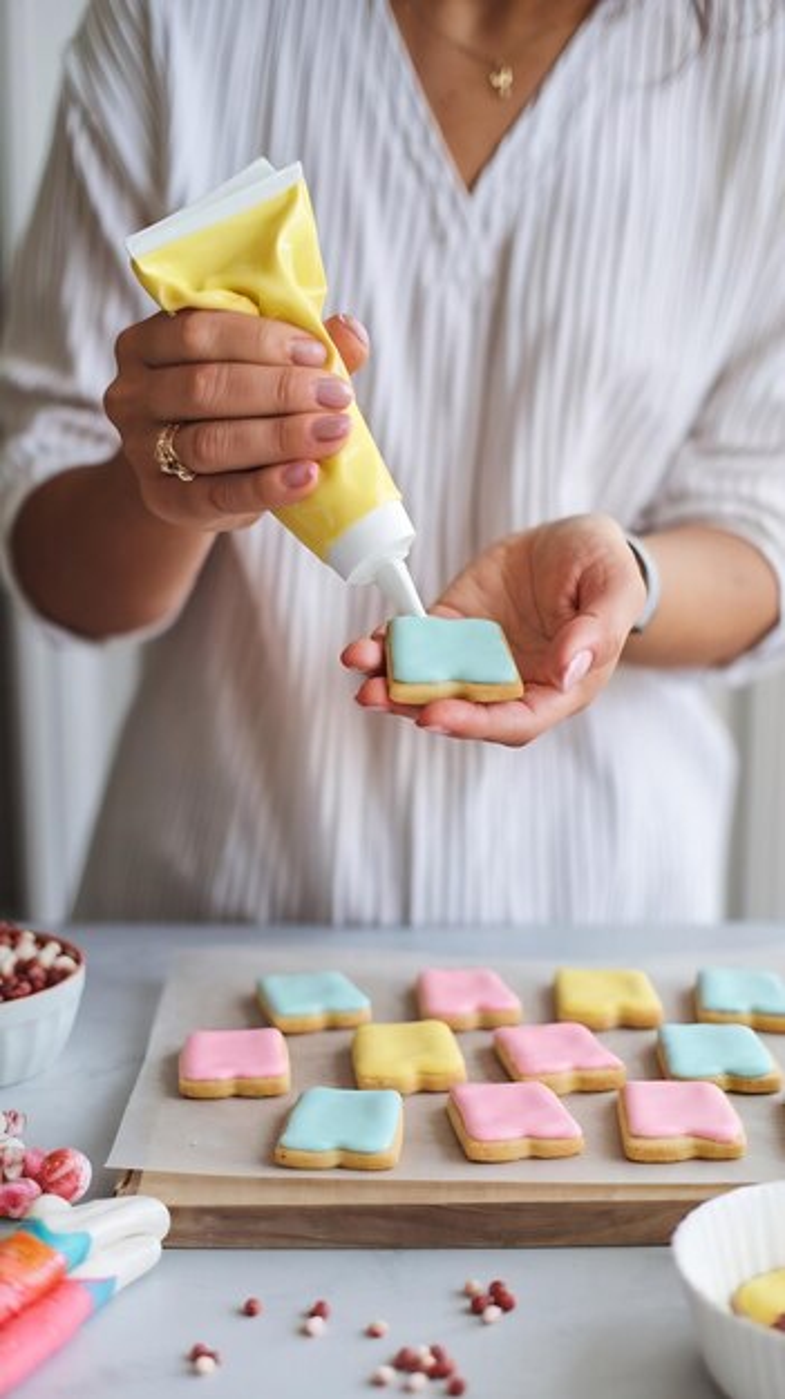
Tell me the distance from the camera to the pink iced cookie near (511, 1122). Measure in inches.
41.3 inches.
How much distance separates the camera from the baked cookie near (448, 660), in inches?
44.8 inches.
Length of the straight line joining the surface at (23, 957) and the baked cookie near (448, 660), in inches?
9.0 inches.
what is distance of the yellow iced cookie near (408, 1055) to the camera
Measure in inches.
44.2 inches.
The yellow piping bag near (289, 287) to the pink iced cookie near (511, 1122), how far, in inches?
13.8 inches.
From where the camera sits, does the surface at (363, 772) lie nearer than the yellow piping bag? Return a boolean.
False
